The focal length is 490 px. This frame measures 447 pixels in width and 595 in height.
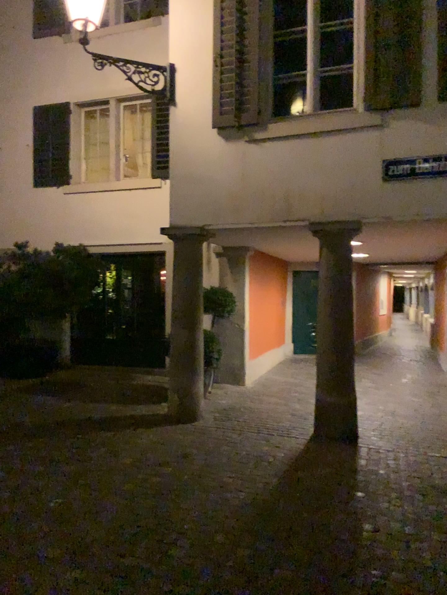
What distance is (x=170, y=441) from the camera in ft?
15.5

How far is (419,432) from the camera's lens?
16.2ft

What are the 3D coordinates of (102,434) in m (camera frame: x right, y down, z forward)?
(-1.19, 1.43, 4.87)

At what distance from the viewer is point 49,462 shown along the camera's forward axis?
4.11 metres

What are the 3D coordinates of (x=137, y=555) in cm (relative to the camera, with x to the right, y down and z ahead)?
(-48, 151, 280)

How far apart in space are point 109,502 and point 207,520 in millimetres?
729

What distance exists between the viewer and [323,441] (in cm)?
473

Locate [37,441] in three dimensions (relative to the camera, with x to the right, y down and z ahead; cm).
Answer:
(-171, 140, 455)

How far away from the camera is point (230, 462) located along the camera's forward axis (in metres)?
4.21

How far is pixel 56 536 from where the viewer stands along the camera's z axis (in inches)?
117

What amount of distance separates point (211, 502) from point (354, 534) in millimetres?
984

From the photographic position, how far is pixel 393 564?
2.78 metres

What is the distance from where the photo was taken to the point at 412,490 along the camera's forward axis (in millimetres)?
3727

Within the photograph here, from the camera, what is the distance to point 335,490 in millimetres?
3707
